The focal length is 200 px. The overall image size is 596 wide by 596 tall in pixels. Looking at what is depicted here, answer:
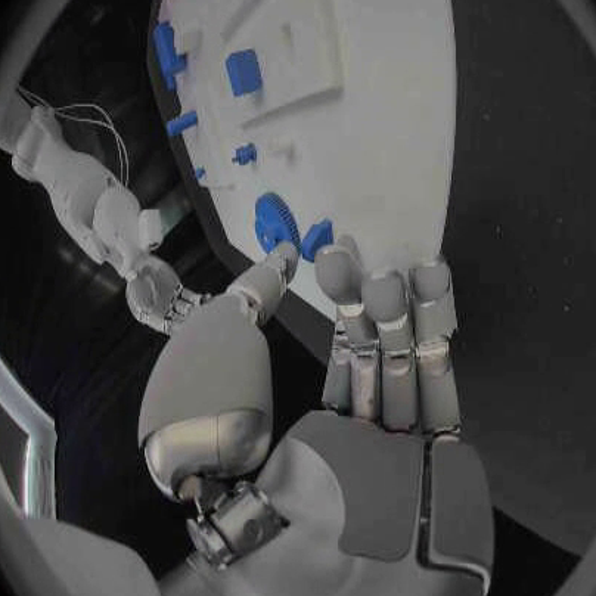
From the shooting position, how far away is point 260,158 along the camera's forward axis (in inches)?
6.41

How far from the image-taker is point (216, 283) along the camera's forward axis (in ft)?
3.746

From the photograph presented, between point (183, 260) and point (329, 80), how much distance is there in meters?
1.434

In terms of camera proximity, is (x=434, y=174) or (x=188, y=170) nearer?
(x=434, y=174)

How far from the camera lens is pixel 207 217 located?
552 millimetres

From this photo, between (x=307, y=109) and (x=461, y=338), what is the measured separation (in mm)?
147

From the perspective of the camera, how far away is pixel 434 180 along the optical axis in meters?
0.070

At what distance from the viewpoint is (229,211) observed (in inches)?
12.04

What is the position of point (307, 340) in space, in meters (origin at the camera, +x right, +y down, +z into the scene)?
(0.016, 0.059, 0.348)

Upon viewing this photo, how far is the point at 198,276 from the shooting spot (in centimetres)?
127.2

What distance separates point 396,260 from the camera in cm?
11.1

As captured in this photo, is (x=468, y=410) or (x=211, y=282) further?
(x=211, y=282)

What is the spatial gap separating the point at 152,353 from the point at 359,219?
4.072 feet

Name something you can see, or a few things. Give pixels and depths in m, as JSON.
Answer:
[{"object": "gear", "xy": [273, 220], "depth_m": 0.172}, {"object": "peg", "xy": [316, 235], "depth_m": 0.132}]

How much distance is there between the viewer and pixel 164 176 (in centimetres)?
89.6

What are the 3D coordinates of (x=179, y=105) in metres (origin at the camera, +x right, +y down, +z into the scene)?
(-0.238, -0.294, 0.285)

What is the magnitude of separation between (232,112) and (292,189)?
0.090m
